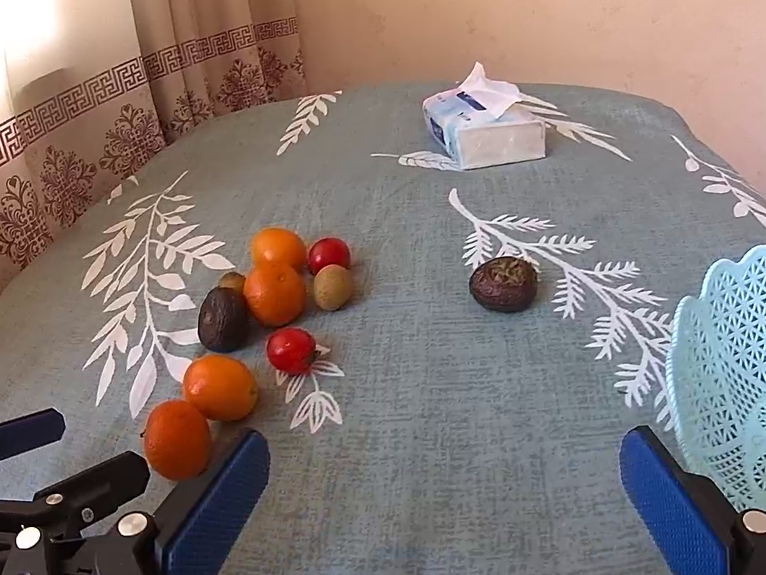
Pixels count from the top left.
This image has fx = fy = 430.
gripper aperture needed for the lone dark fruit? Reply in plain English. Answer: I'd say 4.1 cm.
